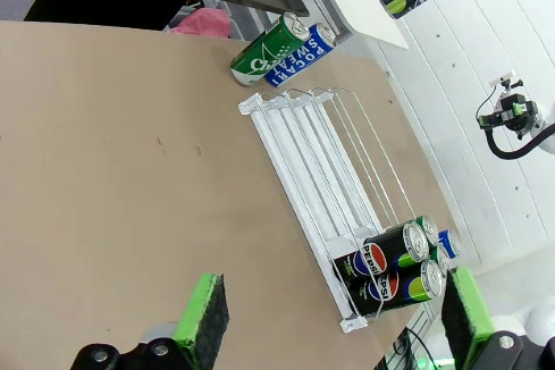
Carrying the rack seen at (336, 170) to the blue can seen at (447, 237) means a horizontal move to the right in the frame.
Toward the blue can seen at (447, 237), the rack seen at (336, 170) must move in the image in this vertical direction: down.
The displacement taking the black can seen at (400, 246) to the rack seen at (336, 170), expressed in the camera's left/right, up/down and forward/back, is 6cm to the left, 9cm up and 20cm forward.
